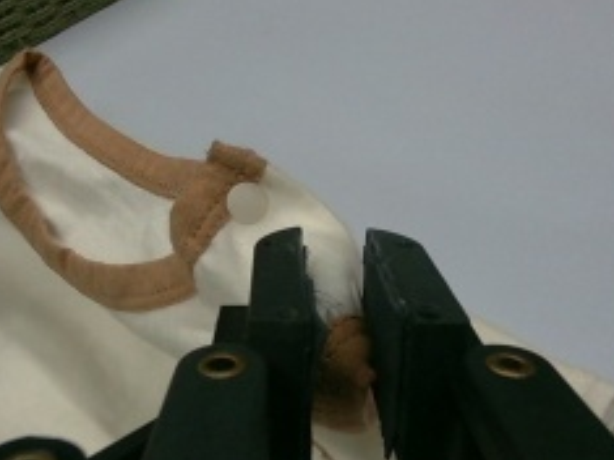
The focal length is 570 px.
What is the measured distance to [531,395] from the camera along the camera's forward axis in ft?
0.21

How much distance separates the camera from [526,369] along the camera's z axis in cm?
7.2

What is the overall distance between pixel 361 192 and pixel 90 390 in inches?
5.31

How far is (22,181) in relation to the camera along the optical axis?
0.17 meters

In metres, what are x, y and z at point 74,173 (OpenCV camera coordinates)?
(-0.069, -0.017, 0.166)

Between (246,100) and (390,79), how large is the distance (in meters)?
0.08

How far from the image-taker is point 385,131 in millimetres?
277

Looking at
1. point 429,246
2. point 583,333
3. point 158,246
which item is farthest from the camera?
point 429,246

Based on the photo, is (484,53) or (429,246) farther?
(484,53)

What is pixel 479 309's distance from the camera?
0.648 ft

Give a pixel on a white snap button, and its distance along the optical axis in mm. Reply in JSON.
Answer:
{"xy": [249, 202], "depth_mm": 127}

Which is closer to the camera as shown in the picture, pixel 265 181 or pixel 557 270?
pixel 265 181

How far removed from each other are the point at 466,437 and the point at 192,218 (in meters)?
0.08

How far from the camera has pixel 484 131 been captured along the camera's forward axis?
267 mm

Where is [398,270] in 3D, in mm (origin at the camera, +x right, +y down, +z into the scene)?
(14, 6, 89)

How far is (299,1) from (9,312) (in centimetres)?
28.4

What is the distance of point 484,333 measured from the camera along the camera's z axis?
185 millimetres

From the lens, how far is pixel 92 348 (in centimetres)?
20.8
